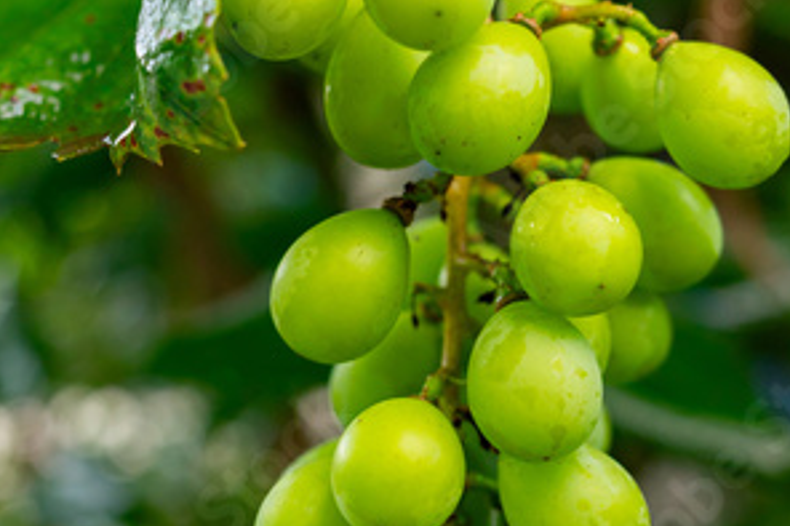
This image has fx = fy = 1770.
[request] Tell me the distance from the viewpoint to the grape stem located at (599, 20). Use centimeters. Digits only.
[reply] 27.1
